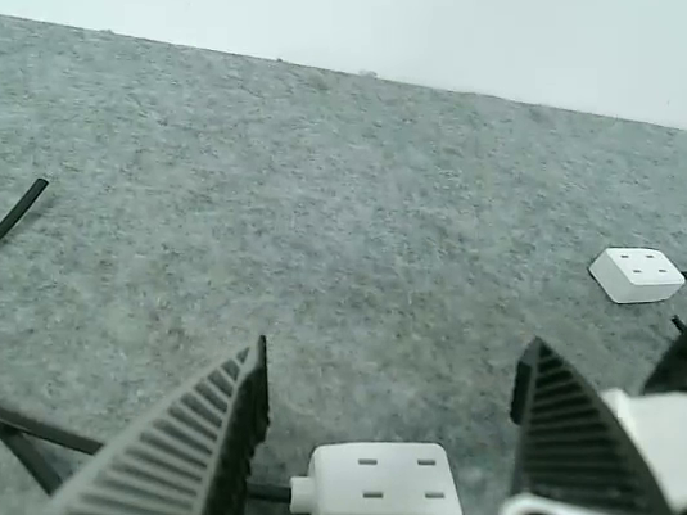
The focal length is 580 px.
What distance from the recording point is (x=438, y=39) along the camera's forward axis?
39.5 cm

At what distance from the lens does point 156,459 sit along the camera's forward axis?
0.09m

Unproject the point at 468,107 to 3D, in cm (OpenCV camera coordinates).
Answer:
(8.3, -10.0, 38.8)

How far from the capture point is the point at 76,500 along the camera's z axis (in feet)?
0.26

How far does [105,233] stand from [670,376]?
199mm

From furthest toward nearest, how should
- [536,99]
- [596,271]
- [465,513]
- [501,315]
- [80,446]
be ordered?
[536,99] → [596,271] → [501,315] → [465,513] → [80,446]

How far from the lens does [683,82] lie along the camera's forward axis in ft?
1.45

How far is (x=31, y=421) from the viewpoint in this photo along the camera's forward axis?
171 mm

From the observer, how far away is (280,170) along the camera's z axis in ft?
0.94

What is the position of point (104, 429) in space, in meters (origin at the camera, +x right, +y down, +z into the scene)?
(-0.074, 0.053, 0.179)

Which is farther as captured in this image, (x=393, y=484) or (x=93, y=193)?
(x=93, y=193)

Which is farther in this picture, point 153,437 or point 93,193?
point 93,193

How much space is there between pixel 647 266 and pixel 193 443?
0.27m

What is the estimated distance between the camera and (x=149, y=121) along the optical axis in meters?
0.28

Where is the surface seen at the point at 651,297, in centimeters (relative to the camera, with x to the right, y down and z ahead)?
(15.4, 2.0, 29.6)

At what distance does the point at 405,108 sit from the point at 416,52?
5.7cm

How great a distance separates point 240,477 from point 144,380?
102 millimetres

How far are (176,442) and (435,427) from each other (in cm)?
14.1

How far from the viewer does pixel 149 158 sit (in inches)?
10.48

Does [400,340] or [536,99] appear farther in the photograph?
[536,99]

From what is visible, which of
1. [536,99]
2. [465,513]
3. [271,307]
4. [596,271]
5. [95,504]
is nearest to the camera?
[95,504]

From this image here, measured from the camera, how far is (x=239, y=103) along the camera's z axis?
1.042 ft
